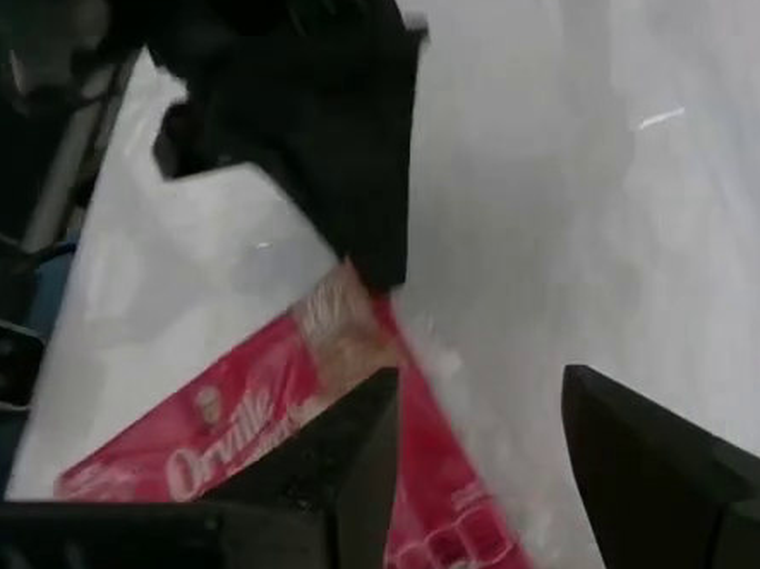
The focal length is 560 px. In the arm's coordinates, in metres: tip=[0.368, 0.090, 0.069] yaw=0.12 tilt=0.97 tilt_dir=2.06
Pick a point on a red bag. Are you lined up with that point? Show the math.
Red bag: at (162, 443)
Where the gripper would land, going straight down: (575, 459)
Offset right in the image: about -0.146 m
Offset up in the image: about 0.016 m
Image right, in the arm's axes = (cos(yaw), sin(yaw)) = (cos(0.12), sin(0.12)) = (0.993, 0.120)
Image up, in the arm's axes = (-sin(yaw), cos(yaw)) = (-0.120, 0.993)
Move = offset right * image right + offset up * image up = -0.146 * (0.993, 0.120) + 0.016 * (-0.120, 0.993) = (-0.147, -0.002) m
Goal = tip + move = (0.368, 0.090) + (-0.147, -0.002) = (0.221, 0.088) m
Length of the move = sqrt((-0.147)^2 + (-0.002)^2) = 0.147 m
Lined up (within 0.02 m)? 0.147 >= 0.02, so no
